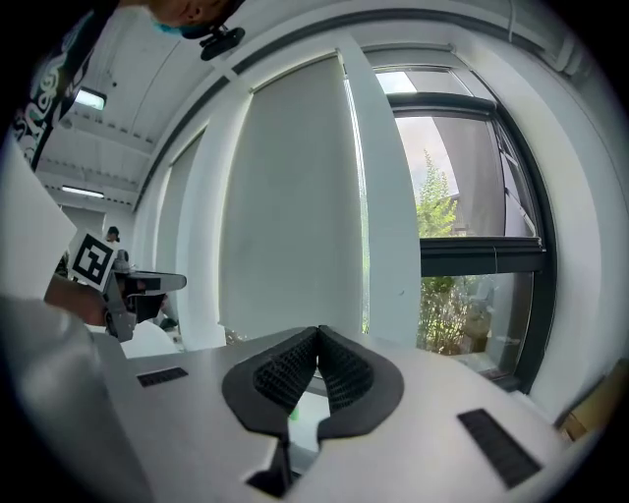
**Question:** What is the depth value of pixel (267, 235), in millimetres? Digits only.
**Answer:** 646

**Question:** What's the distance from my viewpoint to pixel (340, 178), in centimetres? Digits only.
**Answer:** 52.7

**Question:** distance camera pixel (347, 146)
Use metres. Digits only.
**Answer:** 0.522

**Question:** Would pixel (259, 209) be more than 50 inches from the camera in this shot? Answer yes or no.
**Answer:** No

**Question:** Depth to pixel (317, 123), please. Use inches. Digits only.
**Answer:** 23.1

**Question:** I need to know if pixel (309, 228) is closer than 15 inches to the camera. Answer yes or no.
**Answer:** No

